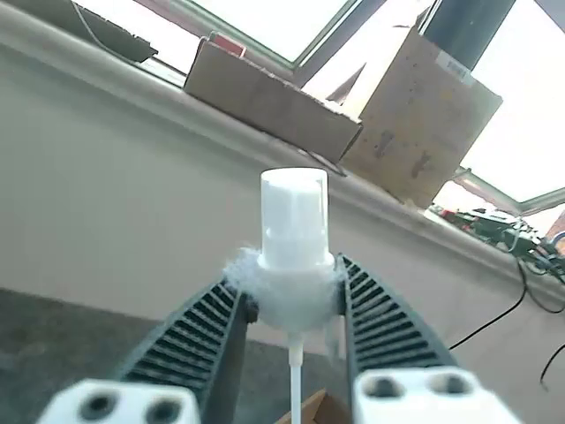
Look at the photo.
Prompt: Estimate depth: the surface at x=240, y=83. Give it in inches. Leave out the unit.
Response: 11.5

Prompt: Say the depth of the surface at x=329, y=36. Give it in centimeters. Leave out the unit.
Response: 48.9

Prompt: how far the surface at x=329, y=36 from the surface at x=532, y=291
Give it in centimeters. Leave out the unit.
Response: 40.0

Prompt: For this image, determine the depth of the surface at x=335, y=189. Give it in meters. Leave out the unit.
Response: 0.346

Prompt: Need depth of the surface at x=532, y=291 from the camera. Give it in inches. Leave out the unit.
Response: 19.4

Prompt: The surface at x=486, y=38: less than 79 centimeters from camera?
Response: yep

